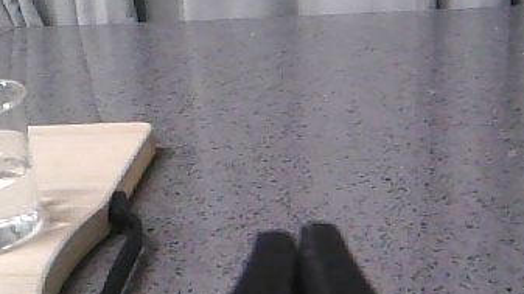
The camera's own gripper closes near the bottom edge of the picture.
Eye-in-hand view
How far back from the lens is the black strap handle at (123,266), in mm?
305 millimeters
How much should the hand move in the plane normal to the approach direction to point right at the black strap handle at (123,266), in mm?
71 millimeters left / 108 millimeters down
